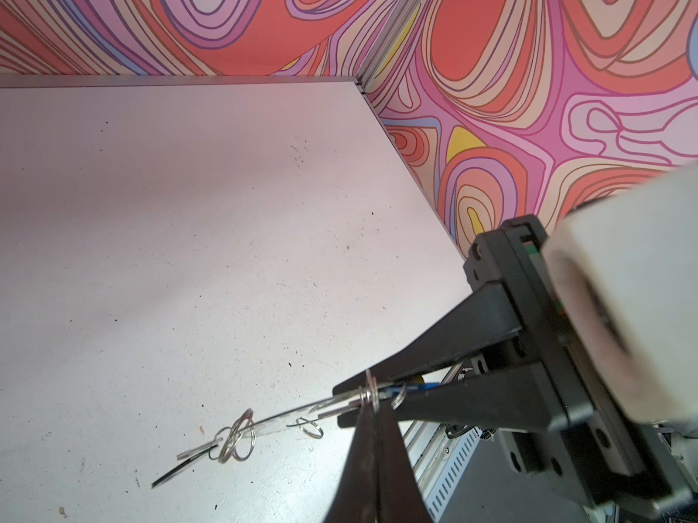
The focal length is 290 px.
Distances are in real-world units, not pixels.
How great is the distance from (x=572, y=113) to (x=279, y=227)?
24.36 inches

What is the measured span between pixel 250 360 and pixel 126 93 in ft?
1.465

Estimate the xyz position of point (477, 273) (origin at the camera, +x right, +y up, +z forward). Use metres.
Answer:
(0.059, -0.005, 0.130)

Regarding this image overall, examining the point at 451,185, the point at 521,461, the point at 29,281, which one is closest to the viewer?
the point at 521,461

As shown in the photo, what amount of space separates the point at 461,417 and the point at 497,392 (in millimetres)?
15

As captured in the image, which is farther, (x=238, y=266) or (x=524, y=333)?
(x=238, y=266)

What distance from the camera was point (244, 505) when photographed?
381 millimetres

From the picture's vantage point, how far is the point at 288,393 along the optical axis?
17.74 inches

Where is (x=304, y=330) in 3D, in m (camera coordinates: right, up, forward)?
(-0.070, -0.107, 0.496)

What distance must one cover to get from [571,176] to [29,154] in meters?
0.907

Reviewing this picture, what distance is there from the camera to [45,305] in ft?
1.200

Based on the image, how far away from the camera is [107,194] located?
43.5 centimetres

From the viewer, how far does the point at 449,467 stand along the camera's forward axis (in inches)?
20.83

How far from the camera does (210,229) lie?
19.07 inches

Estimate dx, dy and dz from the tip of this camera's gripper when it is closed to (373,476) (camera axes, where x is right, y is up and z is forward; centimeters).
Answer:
(-0.2, 0.4, -2.9)

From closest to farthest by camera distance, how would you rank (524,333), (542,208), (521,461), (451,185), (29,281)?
(524,333)
(521,461)
(29,281)
(542,208)
(451,185)

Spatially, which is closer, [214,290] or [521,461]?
[521,461]

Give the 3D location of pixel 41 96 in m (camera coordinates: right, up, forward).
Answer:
(-0.421, 0.214, 0.442)

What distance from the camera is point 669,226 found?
3.8cm

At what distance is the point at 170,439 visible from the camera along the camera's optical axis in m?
0.372

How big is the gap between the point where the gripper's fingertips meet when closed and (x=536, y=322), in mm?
67

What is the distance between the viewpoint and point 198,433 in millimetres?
386

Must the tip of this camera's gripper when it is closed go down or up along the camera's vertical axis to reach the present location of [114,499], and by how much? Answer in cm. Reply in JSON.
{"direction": "down", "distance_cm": 18.4}

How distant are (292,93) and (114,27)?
12.26 inches

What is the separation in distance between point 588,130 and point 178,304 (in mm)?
783

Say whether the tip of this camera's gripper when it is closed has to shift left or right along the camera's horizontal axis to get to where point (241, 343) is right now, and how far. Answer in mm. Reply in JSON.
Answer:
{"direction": "left", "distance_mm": 162}

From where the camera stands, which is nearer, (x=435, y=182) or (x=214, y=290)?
(x=214, y=290)
